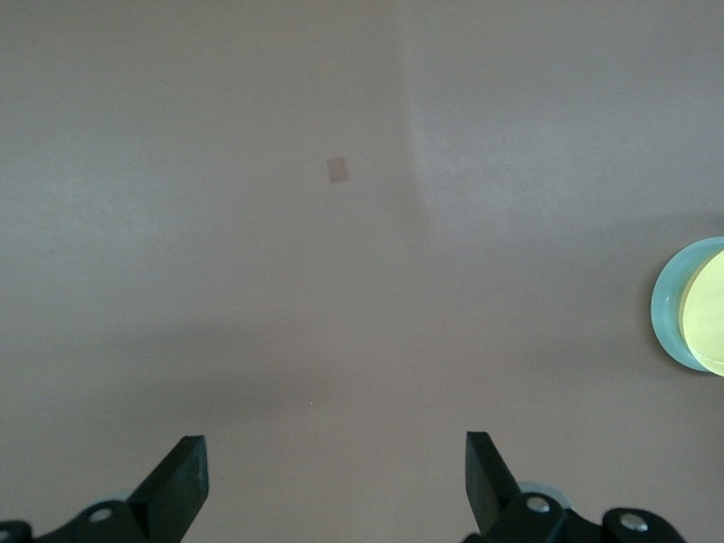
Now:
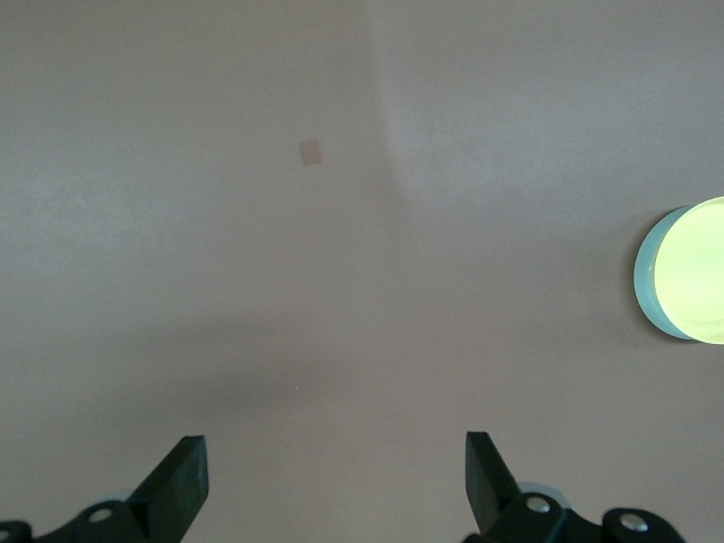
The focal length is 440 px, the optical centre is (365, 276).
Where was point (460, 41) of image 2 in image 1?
[489, 69]
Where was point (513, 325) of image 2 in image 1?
[529, 349]
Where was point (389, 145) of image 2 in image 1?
[415, 166]
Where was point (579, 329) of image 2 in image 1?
[595, 356]
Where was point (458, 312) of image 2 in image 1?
[476, 334]
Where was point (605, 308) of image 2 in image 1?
[622, 336]
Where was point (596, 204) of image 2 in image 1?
[616, 233]
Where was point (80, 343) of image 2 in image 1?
[97, 348]
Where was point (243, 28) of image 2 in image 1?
[278, 47]
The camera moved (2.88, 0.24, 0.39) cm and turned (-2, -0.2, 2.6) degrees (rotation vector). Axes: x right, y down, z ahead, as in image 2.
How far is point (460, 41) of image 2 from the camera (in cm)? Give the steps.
In image 1: (489, 69)
Lens distortion: small
With the camera's turn undone = (489, 69) rotated by (2, 0.2, -2.6) degrees = (483, 44)
Disparity in x = 483 - 460 = 23 px
Pixels from centre = 483 - 365 = 118 px
Depth = (focal length * move right - pixels from centre * move ahead) / disparity = (440 * 2.88 - 118 * 0.39) / 23 = (1267.2 - 46.02) / 23 = 1221.18 / 23 = 53.1 cm
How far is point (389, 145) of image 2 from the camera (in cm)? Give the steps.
In image 1: (415, 166)
Lens distortion: small
With the camera's turn undone = (415, 166) rotated by (2, 0.2, -2.6) degrees = (412, 147)
Disparity in x = 412 - 389 = 23 px
Pixels from centre = 412 - 365 = 47 px
Depth = (focal length * move right - pixels from centre * move ahead) / disparity = (440 * 2.88 - 47 * 0.39) / 23 = (1267.2 - 18.33) / 23 = 1248.87 / 23 = 54.3 cm
